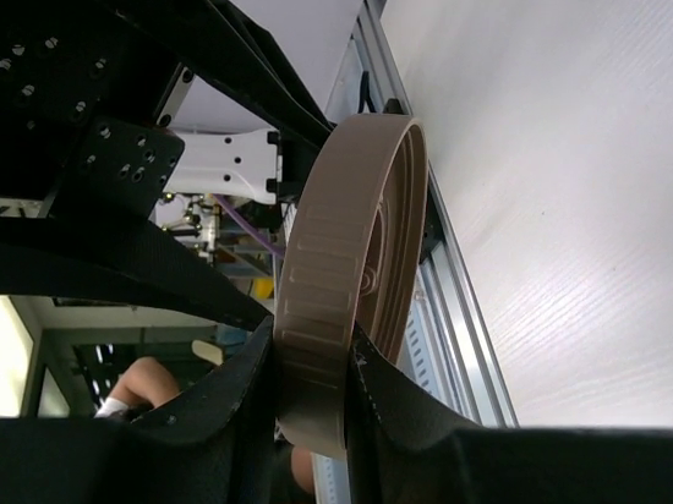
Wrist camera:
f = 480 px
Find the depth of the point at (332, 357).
about 11.3 cm

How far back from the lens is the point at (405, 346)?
about 52.4 cm

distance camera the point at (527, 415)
about 34.3 cm

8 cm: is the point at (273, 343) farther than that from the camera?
yes

